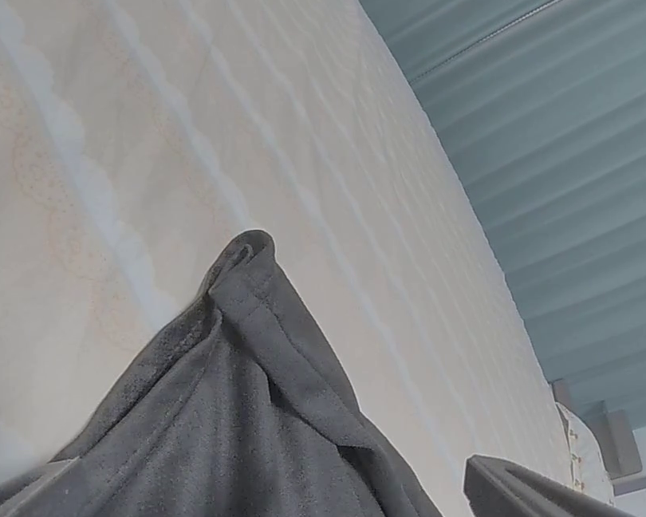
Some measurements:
Question: What's the distance to the spot at pixel (305, 5) from the camera position?
A: 515 mm
B: 235 mm
Answer: A

Question: Which has the larger distance to the camera, the spot at pixel (214, 73) or the spot at pixel (588, 160)?
A: the spot at pixel (214, 73)
B: the spot at pixel (588, 160)
Answer: B

Question: What is the depth value of the spot at pixel (314, 205)?
A: 188 mm
B: 291 mm
C: 449 mm
Answer: B

Question: Estimate the depth separation of the spot at pixel (355, 341) relative to the spot at pixel (275, 329).
A: 50 mm
B: 81 mm
Answer: B

